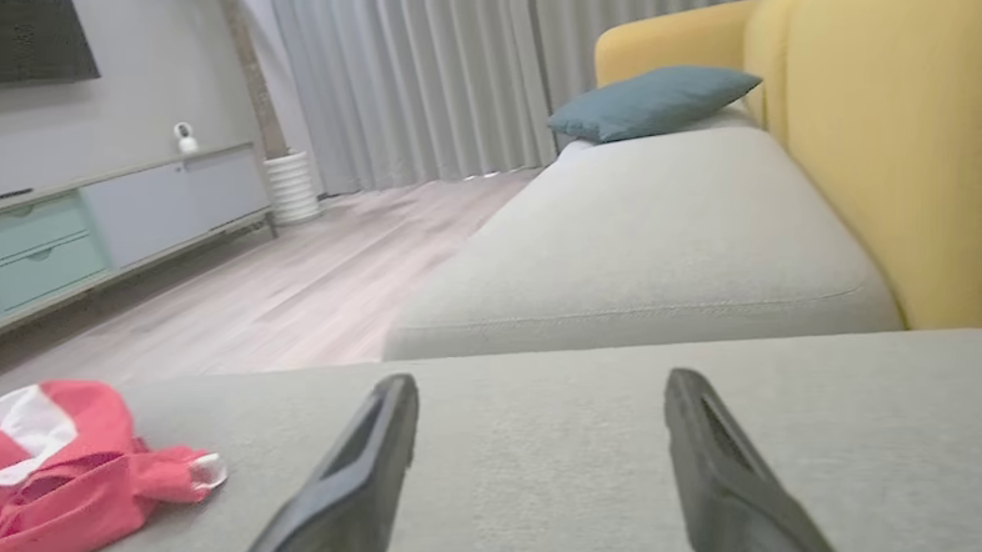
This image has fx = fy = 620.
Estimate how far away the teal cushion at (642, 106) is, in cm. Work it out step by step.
Real size ≈ 51.2 cm
Opposite edges: (564, 133), (745, 73)
Apparent size = √((745 − 564)² + (133 − 73)²) = 191 px
Distance = focal length × real size / apparent size = 620 × 51.2 / 191 = 166.2 cm
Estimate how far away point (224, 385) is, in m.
0.542
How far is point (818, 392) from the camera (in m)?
0.344
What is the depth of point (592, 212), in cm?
85.9
